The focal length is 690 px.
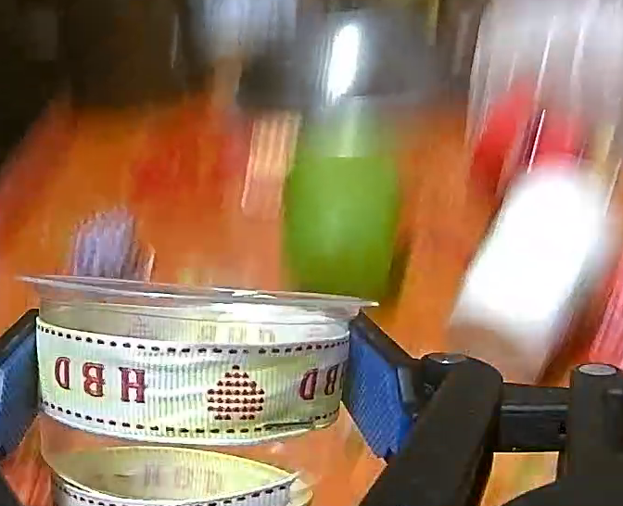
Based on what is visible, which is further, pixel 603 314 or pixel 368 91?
pixel 368 91

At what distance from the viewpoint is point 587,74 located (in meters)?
0.450

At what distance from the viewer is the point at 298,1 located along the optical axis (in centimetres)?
75.1

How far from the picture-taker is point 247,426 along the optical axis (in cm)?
10.9

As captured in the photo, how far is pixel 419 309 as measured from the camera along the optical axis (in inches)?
14.22

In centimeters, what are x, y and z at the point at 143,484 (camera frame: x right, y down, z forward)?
(-2.6, 3.9, 10.8)

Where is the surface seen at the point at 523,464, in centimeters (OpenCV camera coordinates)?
(8.7, 8.6, 26.3)

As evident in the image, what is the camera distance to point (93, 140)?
0.600 metres

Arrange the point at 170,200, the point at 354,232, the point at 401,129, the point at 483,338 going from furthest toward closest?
the point at 401,129 > the point at 170,200 > the point at 354,232 > the point at 483,338

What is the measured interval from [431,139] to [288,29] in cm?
18.2

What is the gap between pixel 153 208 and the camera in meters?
0.481

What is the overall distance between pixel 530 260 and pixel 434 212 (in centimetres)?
15.6

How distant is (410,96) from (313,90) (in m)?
0.084

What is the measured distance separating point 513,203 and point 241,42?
1.707 ft

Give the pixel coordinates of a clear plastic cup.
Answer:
[189, 376]

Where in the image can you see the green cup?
[340, 219]

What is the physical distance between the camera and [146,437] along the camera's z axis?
4.17 inches

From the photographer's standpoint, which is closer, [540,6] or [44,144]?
[540,6]

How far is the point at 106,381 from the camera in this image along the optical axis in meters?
0.106
